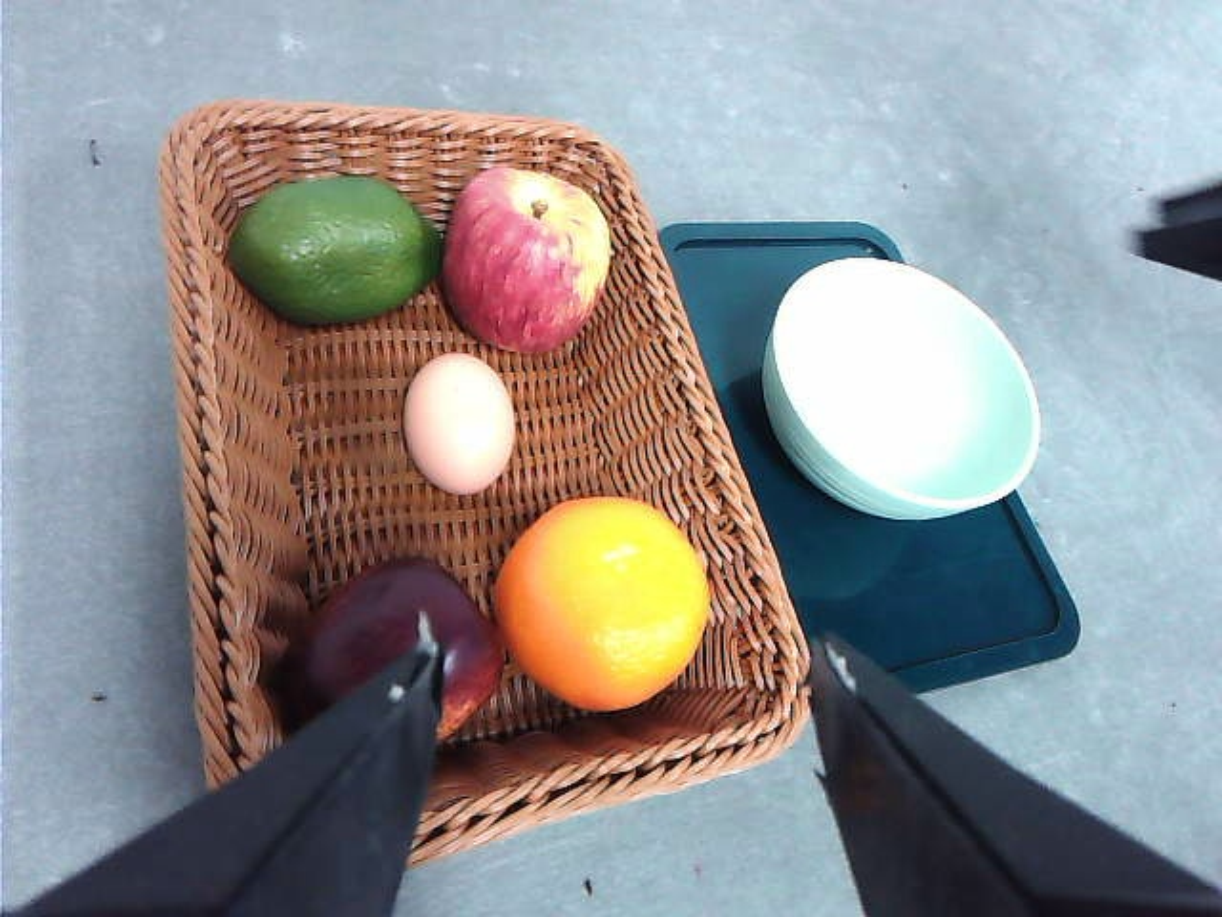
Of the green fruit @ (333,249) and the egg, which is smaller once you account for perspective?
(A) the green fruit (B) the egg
(B) the egg
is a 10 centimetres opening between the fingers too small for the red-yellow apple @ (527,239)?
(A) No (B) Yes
(A) No
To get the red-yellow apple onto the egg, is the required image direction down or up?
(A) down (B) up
(A) down
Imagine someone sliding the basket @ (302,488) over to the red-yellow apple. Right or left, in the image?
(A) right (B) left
(A) right
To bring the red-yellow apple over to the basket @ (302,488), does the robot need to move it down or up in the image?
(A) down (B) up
(A) down
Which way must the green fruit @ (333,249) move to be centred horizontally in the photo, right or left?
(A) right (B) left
(A) right
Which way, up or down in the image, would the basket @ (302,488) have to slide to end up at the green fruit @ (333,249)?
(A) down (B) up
(B) up
